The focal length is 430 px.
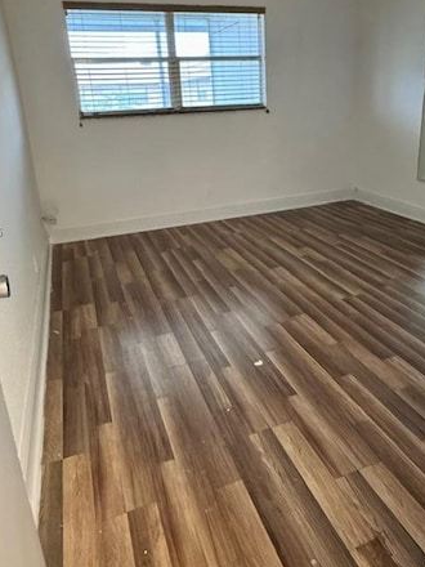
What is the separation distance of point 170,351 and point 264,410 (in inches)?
26.6

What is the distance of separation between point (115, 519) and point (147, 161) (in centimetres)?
339

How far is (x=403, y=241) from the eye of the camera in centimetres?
367

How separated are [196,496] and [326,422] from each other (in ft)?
1.95

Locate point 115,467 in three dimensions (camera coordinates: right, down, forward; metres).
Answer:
(-0.34, 0.65, 1.70)

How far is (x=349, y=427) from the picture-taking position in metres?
1.76

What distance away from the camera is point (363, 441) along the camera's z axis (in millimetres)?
1688

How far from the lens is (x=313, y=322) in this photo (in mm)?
2513

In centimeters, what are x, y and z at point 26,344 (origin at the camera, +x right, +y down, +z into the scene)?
(-81, 25, 201)

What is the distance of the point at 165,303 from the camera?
2.88 metres

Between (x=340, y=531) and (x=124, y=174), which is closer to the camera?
(x=340, y=531)

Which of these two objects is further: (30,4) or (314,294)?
(30,4)

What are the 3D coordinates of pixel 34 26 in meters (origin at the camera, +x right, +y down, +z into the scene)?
(-1.51, -2.21, 3.52)

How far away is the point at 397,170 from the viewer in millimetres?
4347

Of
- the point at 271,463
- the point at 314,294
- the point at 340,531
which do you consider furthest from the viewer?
the point at 314,294

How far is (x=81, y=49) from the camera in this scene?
3.71 meters

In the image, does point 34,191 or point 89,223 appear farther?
point 89,223

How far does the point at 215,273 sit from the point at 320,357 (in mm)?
1287

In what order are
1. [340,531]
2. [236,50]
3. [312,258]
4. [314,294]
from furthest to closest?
[236,50], [312,258], [314,294], [340,531]

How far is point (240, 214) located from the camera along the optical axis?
467cm

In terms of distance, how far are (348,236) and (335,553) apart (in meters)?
2.96

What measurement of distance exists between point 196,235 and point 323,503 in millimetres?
2986

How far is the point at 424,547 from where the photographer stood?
1.32 metres
